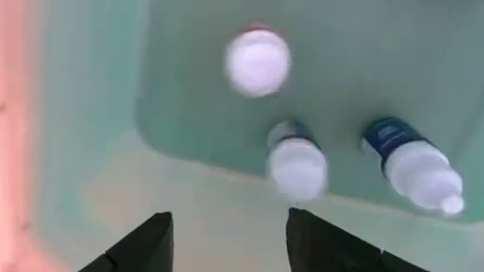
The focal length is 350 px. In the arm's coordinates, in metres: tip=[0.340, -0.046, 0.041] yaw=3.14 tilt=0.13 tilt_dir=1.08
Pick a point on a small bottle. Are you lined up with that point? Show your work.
Small bottle: pixel (423, 177)
Going straight down, the gripper lands at: (224, 148)
Offset right in the picture ≈ 0.064 m
Offset up in the picture ≈ 0.009 m, after correcting for the viewing angle (in raw pixels, the point is below the landing spot)
Picture right, in the arm's axes = (cos(yaw), sin(yaw)) = (cos(3.14), sin(3.14)) = (-1.000, 0.002)
Picture up, in the arm's axes = (-sin(yaw), cos(yaw)) = (-0.002, -1.000)
Move = offset right × picture right + offset up × picture up = 0.064 × (-1.000, 0.002) + 0.009 × (-0.002, -1.000) = (-0.064, -0.009) m
Target = tip + move = (0.340, -0.046) + (-0.064, -0.009) = (0.276, -0.055) m
Length of the move = √((-0.064)² + (-0.009)²) = 0.065 m
Lined up (within 0.02 m)? 0.065 ≥ 0.02, so no
